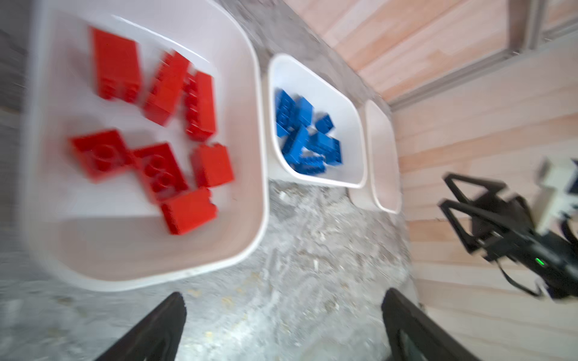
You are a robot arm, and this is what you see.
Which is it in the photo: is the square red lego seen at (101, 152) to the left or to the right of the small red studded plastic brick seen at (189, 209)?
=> left
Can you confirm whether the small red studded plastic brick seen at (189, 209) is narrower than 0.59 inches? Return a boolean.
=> false
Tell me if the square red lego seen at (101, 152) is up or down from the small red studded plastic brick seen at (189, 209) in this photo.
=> up
